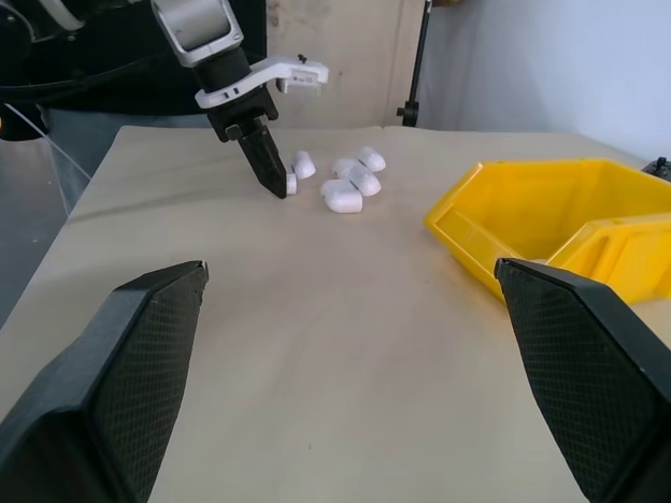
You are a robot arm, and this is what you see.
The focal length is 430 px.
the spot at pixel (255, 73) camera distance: 35.5 centimetres
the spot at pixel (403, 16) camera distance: 110.2 centimetres
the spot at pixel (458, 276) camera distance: 33.2 centimetres
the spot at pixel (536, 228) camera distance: 38.2 centimetres
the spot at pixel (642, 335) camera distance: 6.5 centimetres
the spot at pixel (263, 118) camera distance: 38.6 centimetres
